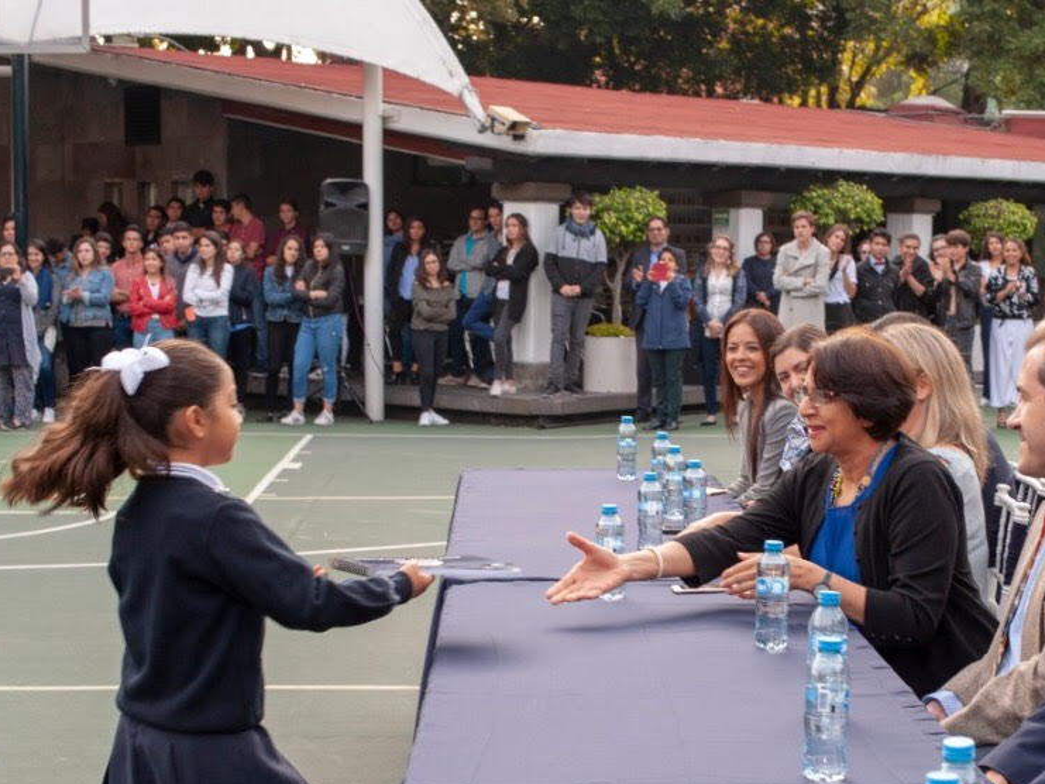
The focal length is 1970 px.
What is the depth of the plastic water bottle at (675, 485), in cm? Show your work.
Opposite edges: (673, 445), (673, 536)
Actual size ≈ 33.1 cm
Size in the image = 536 − 445 = 91 px
Depth = focal length × actual size ÷ size in the image = 1970 × 33.1 ÷ 91 = 716.6 cm
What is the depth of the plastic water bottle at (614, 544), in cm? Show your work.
Opposite edges: (610, 503), (610, 602)
Actual size ≈ 32.5 cm
Size in the image = 602 − 503 = 99 px
Depth = focal length × actual size ÷ size in the image = 1970 × 32.5 ÷ 99 = 646.7 cm
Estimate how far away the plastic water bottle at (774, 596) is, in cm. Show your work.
Opposite edges: (773, 539), (771, 653)
Actual size ≈ 28.5 cm
Size in the image = √((773 − 771)² + (653 − 539)²) = 114 px
Depth = focal length × actual size ÷ size in the image = 1970 × 28.5 ÷ 114 = 492.5 cm
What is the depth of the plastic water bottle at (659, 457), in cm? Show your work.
Opposite edges: (668, 432), (660, 478)
Actual size ≈ 18.5 cm
Size in the image = √((668 − 660)² + (478 − 432)²) = 47 px
Depth = focal length × actual size ÷ size in the image = 1970 × 18.5 ÷ 47 = 775.4 cm
